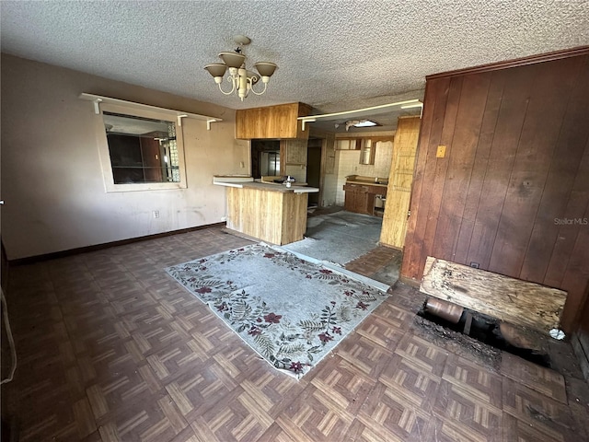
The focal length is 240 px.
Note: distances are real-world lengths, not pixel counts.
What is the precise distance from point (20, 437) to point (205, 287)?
4.75 feet

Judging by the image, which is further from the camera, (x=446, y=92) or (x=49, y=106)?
(x=49, y=106)

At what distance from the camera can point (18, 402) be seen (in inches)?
50.6

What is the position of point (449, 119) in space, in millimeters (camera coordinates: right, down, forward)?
(1494, -980, 2289)

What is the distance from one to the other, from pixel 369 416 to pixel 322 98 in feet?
11.8

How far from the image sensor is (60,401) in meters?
1.31

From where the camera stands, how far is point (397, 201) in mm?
3758

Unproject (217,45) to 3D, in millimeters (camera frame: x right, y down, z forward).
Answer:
(-663, -1513, 2051)

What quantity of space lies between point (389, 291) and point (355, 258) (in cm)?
86

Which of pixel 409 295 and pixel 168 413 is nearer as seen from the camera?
pixel 168 413

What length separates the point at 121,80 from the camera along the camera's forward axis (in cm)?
320

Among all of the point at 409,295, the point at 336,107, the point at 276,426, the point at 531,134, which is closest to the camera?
the point at 276,426

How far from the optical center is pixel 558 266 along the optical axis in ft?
6.48

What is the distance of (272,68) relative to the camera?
1.96 meters

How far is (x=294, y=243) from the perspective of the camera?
12.8 ft

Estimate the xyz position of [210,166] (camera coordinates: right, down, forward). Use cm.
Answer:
(-157, -102, 443)

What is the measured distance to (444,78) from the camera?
2.29 m

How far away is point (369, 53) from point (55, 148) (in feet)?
12.1

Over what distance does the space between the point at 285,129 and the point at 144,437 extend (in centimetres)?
384

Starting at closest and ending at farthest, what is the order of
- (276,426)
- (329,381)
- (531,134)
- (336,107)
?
(276,426) < (329,381) < (531,134) < (336,107)

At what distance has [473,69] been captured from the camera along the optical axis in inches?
84.0

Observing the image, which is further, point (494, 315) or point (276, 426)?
point (494, 315)

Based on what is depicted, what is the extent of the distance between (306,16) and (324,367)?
2.34 metres
